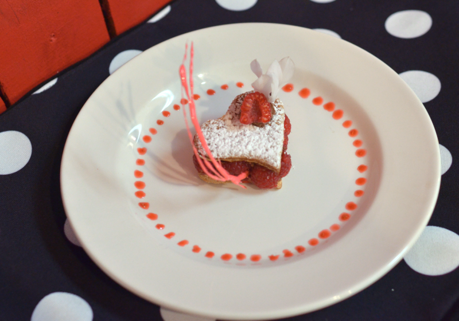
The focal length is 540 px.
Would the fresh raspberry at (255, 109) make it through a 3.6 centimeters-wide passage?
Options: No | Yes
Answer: Yes
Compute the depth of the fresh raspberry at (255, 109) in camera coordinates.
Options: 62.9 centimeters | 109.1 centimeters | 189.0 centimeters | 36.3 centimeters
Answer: 36.3 centimeters
